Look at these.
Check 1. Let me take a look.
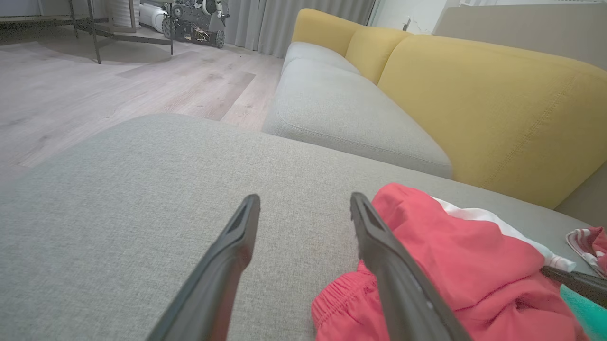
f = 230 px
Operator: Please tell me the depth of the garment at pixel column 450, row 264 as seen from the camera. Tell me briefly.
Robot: Depth: 191 mm.
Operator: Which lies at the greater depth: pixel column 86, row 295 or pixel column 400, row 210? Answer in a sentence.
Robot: It would be pixel column 400, row 210.
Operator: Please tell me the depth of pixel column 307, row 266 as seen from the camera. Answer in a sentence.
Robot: I'd say 205 mm.
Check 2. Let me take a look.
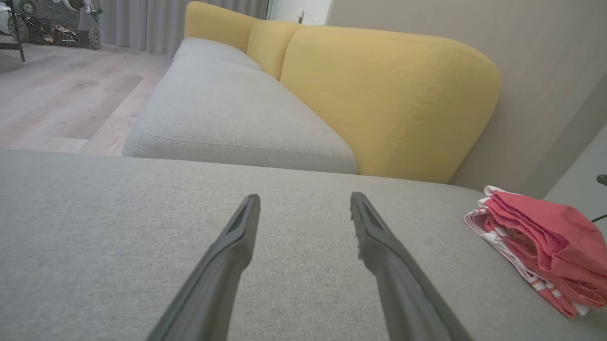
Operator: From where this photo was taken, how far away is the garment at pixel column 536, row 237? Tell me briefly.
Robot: About 268 mm from the camera.
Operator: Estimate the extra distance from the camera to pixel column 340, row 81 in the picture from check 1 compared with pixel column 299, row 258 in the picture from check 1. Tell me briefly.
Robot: Roughly 808 mm.
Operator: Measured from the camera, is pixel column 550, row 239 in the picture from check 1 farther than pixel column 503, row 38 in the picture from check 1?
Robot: No
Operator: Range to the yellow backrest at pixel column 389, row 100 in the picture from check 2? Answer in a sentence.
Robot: I'd estimate 627 mm.
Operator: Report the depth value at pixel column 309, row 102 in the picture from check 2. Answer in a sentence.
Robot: I'd estimate 1041 mm.
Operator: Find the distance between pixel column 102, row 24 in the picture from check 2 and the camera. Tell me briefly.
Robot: 2555 mm, roughly.
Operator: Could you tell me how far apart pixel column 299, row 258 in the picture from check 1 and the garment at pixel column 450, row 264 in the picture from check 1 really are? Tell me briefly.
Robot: Estimated: 128 mm.
